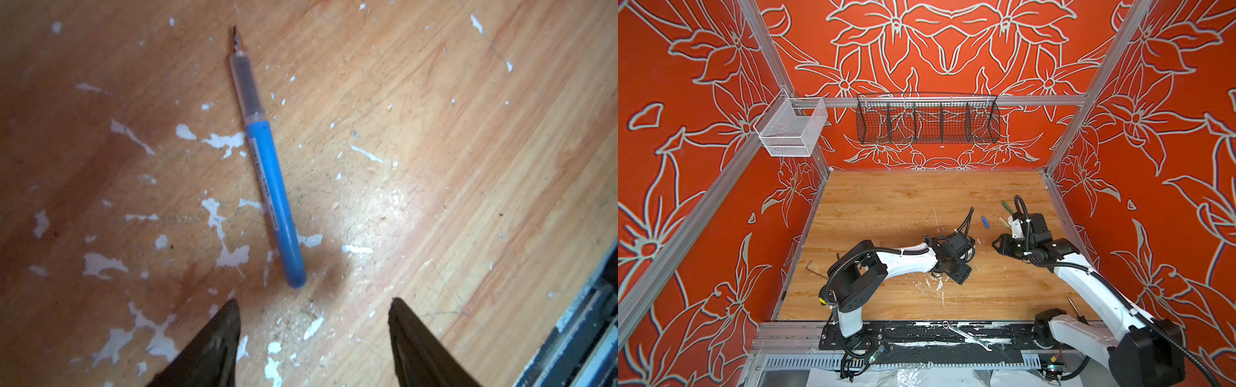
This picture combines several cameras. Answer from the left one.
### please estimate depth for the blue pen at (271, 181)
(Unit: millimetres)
105

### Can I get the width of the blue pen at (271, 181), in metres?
0.012

